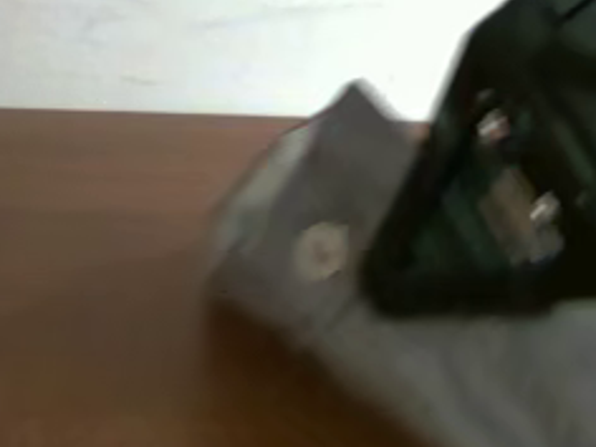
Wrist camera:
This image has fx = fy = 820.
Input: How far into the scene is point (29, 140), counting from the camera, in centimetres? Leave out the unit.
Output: 56.8
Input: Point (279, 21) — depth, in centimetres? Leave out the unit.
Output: 59.5
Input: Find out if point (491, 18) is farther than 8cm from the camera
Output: yes
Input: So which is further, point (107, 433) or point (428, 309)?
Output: point (107, 433)
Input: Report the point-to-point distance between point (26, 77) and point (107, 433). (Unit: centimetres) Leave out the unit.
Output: 34.6
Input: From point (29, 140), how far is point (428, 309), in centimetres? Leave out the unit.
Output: 42.7
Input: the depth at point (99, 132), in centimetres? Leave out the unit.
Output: 58.4
